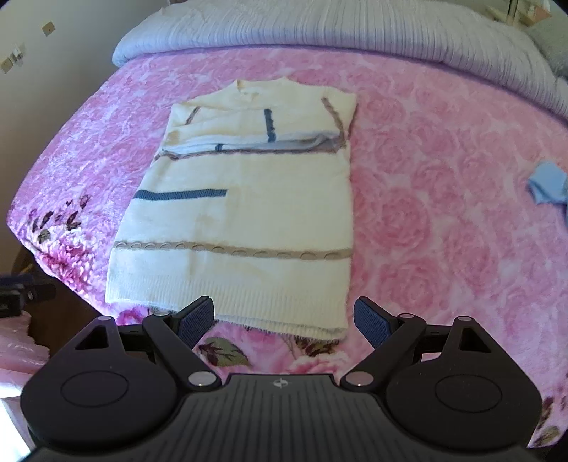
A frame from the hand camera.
The blanket seen at <443, 198> or the quilt seen at <355, 28>: which one is farther away from the camera? -> The quilt
What distance is the sweater seen at <245, 213> from the camera at? -> 444 millimeters
I need to know: is the spot at <208, 131> nearer the camera than the spot at <458, 170> is? -> Nope
